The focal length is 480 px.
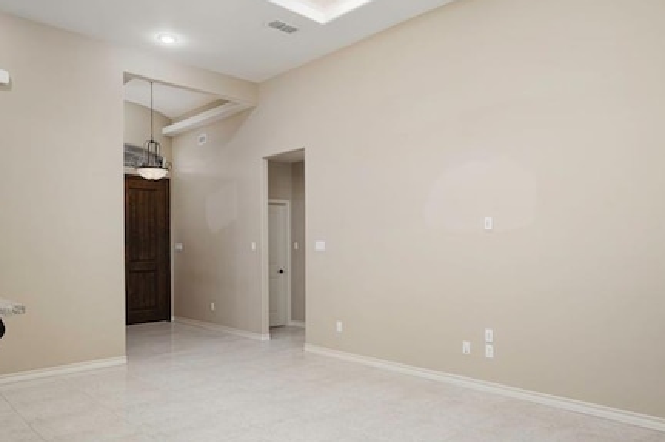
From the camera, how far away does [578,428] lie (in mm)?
3321

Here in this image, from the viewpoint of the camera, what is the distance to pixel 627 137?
3.52m

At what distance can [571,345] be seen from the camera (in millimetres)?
3734

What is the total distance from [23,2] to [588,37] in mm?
4933

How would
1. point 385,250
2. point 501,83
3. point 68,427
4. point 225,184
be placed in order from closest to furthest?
point 68,427 < point 501,83 < point 385,250 < point 225,184

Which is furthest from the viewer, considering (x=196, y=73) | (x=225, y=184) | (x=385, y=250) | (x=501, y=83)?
(x=225, y=184)

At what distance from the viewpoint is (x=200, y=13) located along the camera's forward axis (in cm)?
482

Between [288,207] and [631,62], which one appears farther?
[288,207]

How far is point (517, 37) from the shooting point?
419cm

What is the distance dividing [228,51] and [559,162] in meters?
3.89

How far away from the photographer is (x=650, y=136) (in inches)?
134

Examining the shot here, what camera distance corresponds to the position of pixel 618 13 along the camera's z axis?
143 inches

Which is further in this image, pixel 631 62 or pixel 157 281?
pixel 157 281

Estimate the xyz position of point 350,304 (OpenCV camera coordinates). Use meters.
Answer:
(0.21, 0.98, 5.54)

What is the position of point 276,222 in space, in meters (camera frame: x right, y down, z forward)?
(-0.89, 0.04, 7.67)

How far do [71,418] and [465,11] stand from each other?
4825mm

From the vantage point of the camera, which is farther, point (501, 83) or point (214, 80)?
point (214, 80)

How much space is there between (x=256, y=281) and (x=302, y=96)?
2.59 meters

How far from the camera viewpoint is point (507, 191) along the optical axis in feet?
13.7

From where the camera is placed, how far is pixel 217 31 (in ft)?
17.2

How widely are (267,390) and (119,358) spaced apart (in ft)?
6.78

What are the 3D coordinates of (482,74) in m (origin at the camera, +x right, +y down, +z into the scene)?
(1.36, -1.31, 4.42)

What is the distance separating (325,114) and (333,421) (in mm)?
3681
